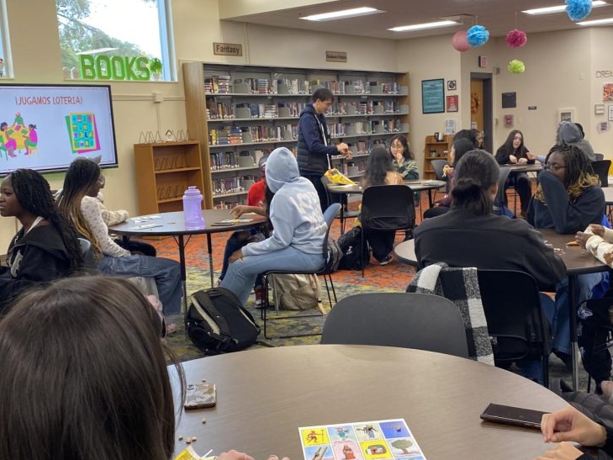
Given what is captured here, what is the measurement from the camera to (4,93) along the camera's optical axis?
7.48 metres

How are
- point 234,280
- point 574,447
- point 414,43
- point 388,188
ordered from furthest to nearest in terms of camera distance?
point 414,43
point 388,188
point 234,280
point 574,447

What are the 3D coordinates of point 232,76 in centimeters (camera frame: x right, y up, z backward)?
(-110, 230, -1022)

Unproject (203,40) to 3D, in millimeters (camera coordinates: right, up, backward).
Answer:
(-1456, 2672, -9700)

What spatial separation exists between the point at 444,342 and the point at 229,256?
342 cm

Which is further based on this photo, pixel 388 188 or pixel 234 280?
pixel 388 188

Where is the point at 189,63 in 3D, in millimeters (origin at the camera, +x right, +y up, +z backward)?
(-1601, 2287, -9438)

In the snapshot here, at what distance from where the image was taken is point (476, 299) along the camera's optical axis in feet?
8.48

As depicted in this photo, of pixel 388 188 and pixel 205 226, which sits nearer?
pixel 205 226

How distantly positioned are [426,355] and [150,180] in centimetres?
738

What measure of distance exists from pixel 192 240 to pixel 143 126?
5.62 feet

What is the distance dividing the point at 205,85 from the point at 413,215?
4513 millimetres

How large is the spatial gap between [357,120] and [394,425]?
37.6 ft

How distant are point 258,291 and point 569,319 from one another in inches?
102

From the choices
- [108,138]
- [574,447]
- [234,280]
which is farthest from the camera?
[108,138]

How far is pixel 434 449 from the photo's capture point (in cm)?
139

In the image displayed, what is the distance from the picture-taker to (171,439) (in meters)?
0.96

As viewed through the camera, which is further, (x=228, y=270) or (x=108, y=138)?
(x=108, y=138)

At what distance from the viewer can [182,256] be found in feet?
16.3

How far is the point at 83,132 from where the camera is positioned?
8.24 m

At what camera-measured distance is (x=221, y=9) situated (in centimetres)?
991

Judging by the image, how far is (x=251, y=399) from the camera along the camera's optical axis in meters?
1.71

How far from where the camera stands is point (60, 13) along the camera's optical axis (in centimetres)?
820
